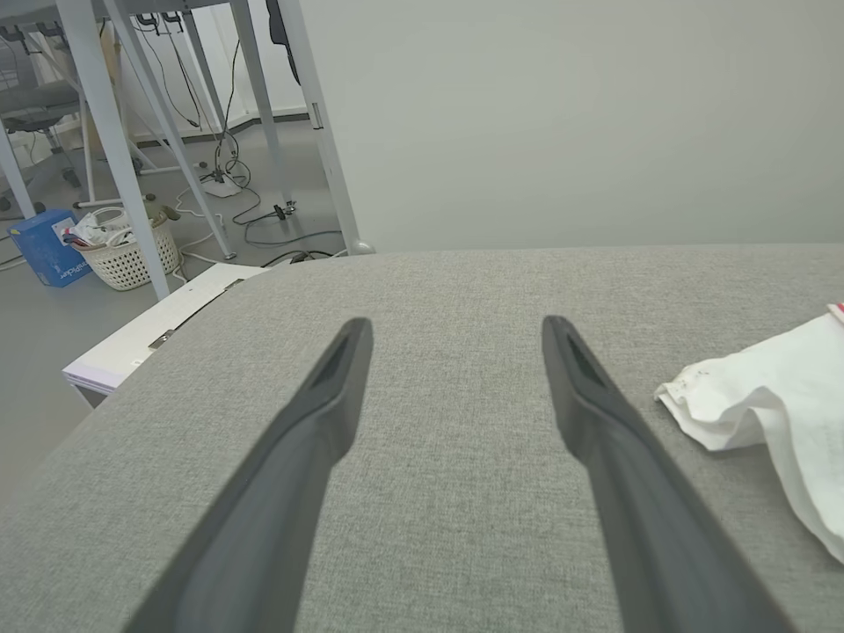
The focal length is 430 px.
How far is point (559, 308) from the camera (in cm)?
28.5
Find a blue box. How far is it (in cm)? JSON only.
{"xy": [58, 265], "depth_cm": 124.5}
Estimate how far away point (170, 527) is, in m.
0.20
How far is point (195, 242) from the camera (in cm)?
138.9
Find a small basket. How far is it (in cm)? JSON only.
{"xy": [117, 265], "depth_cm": 114.8}
